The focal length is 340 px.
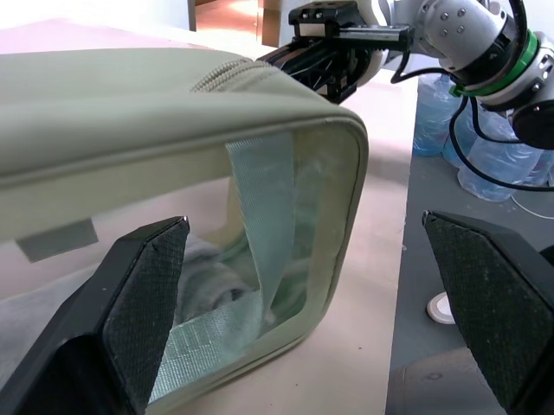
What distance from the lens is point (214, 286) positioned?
8.86 inches

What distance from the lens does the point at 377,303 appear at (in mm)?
243

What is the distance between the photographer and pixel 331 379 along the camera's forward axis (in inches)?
7.84

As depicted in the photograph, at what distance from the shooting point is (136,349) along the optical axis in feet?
0.216

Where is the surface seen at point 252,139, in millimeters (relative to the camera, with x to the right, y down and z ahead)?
(-9, -24, 118)

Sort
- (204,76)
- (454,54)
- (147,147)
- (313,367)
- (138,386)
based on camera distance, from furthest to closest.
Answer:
(454,54)
(313,367)
(204,76)
(147,147)
(138,386)

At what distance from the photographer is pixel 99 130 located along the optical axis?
9.3 centimetres

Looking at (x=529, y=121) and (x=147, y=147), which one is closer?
(x=147, y=147)

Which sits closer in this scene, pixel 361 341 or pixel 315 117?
pixel 315 117

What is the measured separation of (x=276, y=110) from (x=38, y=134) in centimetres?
7.2

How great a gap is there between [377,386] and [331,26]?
23.2cm

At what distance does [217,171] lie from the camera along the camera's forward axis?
12.1cm

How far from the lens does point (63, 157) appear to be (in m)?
0.089

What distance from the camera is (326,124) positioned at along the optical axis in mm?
134

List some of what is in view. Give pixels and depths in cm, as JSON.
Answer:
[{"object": "strap", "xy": [269, 215], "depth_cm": 14.1}]

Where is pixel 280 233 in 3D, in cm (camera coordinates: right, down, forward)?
(0.1, 1.1, 14.9)

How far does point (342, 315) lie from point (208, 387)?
9.8 cm

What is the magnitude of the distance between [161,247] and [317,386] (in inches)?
6.10
